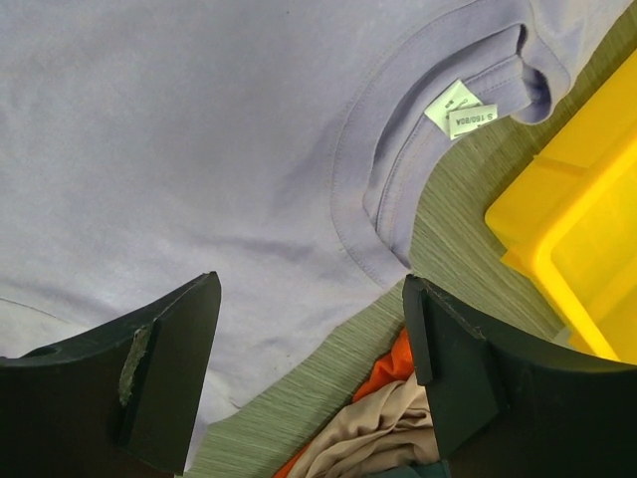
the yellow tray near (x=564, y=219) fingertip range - 0.153 m.
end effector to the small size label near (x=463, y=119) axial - 0.099 m.
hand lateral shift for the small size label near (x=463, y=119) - Right by 0.079 m.
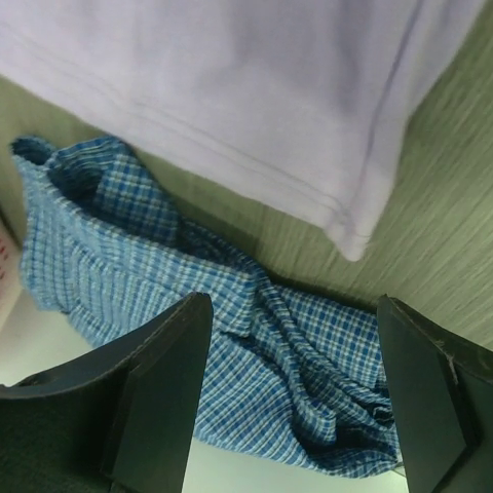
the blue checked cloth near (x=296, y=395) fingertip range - 0.106 m.
